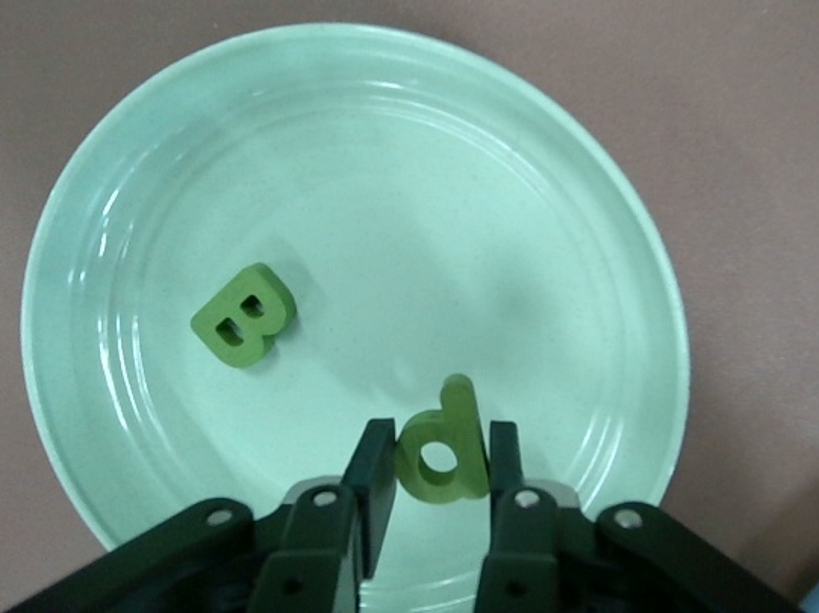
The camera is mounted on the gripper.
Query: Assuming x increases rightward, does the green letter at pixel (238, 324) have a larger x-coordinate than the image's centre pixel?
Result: No
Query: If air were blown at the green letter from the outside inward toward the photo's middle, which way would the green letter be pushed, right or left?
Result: Right
